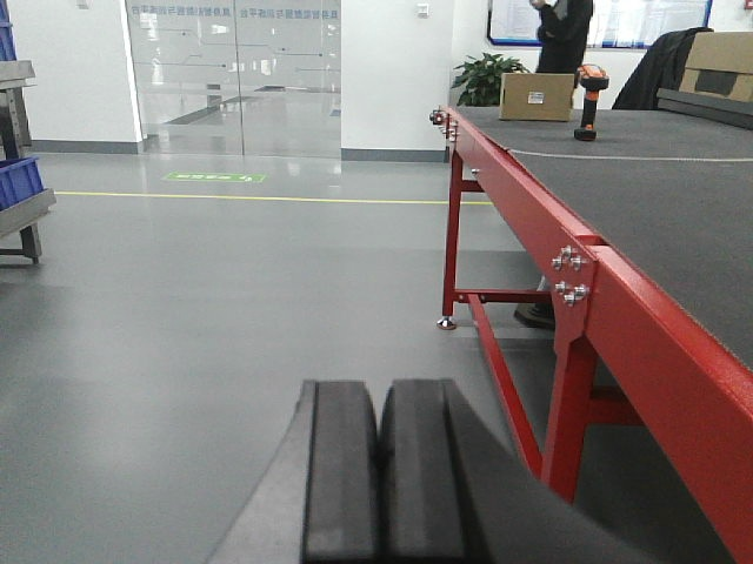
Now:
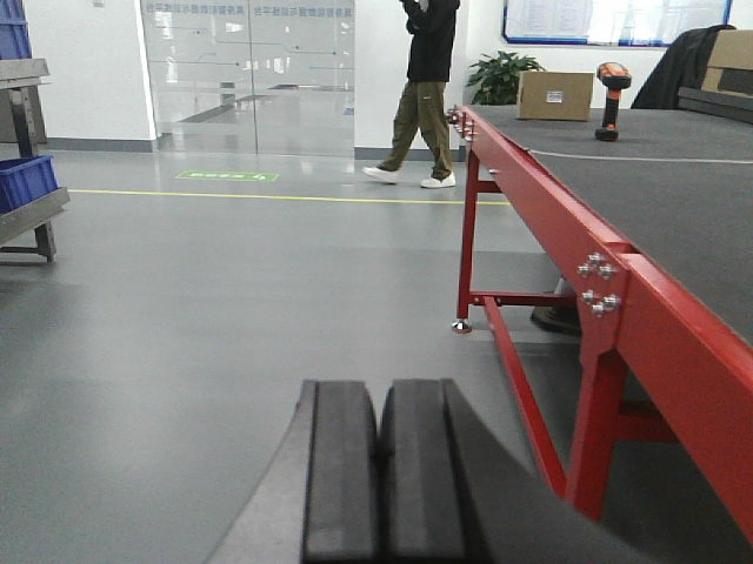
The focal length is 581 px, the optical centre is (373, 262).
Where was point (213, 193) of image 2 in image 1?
[200, 194]
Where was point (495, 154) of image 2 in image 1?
[477, 154]
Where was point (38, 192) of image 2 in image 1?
[23, 193]
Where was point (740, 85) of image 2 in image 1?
[716, 86]
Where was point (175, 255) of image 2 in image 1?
[162, 256]
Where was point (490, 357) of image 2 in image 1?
[474, 353]
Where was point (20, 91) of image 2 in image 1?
[6, 93]
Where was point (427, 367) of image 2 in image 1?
[413, 363]
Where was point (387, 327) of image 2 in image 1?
[374, 325]
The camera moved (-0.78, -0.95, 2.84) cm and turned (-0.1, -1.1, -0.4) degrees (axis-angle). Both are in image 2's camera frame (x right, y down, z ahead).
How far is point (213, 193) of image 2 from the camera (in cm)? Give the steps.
In image 1: (200, 194)
Lens distortion: small
Without the rotation = (200, 194) rotated by (0.1, 1.1, 0.4) degrees = (213, 192)
Parallax in y = 192 - 193 = -1 px, too small to triangulate
Depth by eye ~ 405.3 cm
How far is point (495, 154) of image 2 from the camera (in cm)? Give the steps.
In image 1: (477, 154)
Lens distortion: small
Without the rotation = (477, 154) rotated by (0.1, 1.1, 0.4) degrees = (489, 153)
Parallax in x = 489 - 495 = -6 px, too small to triangulate
Depth by eye ~ 150.3 cm
